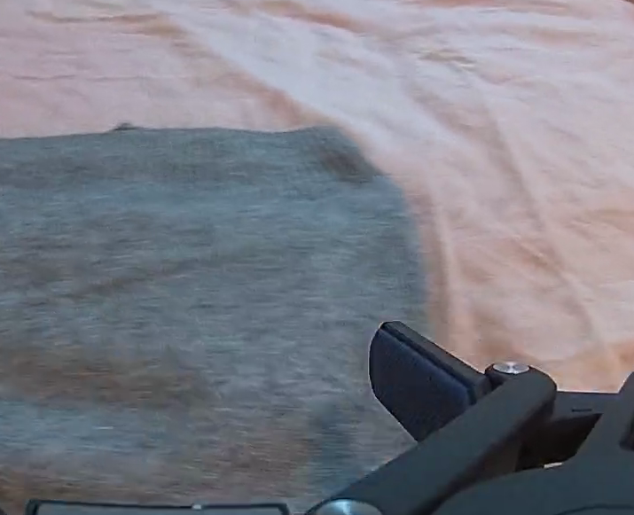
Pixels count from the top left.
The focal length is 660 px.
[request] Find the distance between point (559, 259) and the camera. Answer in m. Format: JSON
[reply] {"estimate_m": 0.254}
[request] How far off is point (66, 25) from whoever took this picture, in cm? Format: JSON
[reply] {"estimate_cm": 42.5}
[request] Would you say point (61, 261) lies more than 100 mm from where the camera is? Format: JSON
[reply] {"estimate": true}
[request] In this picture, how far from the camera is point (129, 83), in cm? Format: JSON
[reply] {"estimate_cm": 36.1}
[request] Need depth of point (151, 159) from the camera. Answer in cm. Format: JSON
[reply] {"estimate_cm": 29.3}
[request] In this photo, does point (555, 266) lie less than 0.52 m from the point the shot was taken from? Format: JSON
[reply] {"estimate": true}
